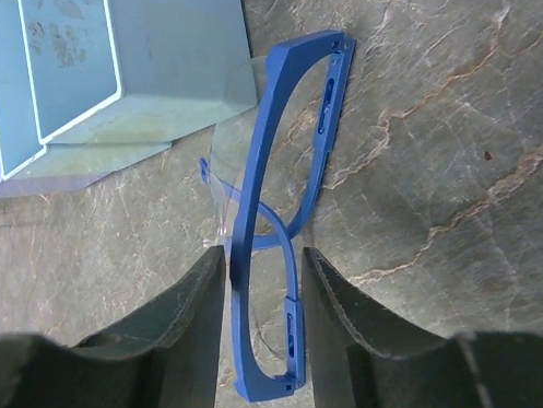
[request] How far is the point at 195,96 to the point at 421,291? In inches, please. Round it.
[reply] 4 inches
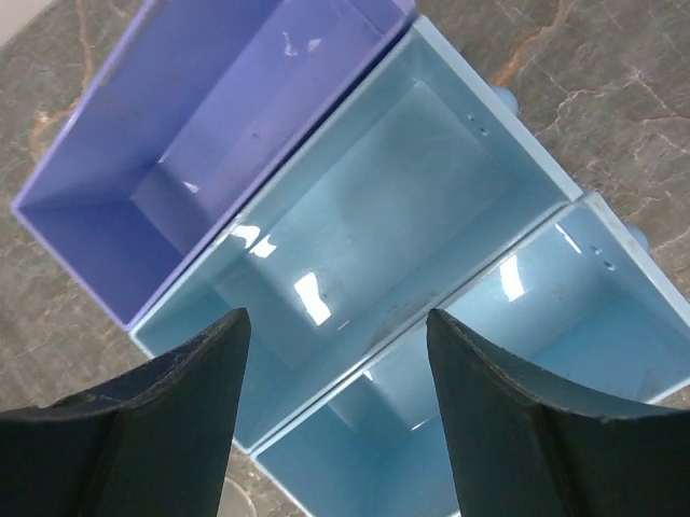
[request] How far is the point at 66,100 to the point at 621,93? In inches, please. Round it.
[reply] 11 inches
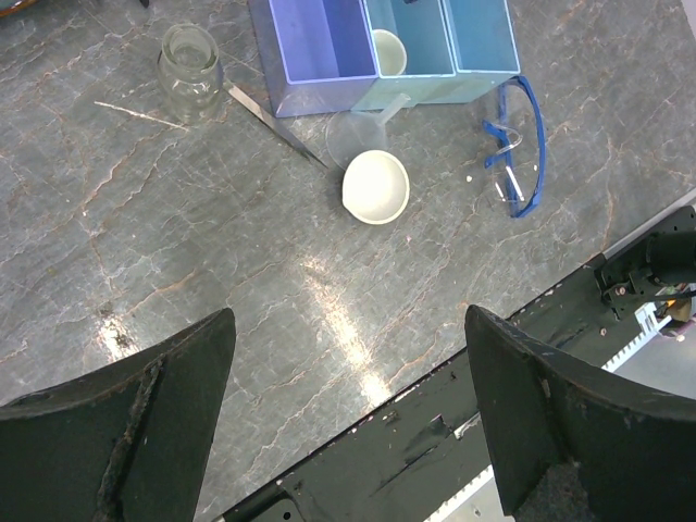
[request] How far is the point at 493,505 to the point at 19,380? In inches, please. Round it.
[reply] 17 inches
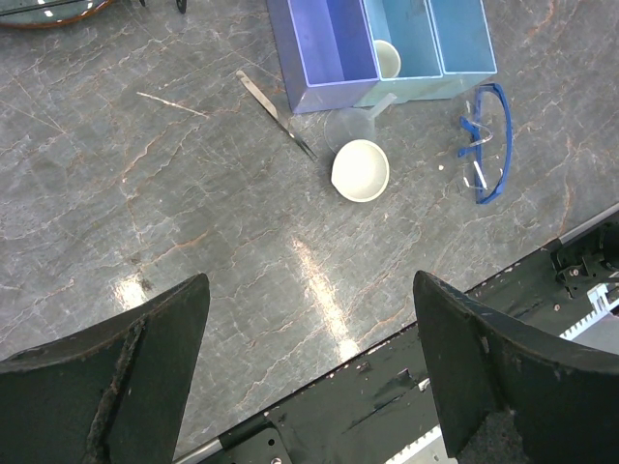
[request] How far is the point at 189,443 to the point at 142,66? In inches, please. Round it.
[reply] 14 inches
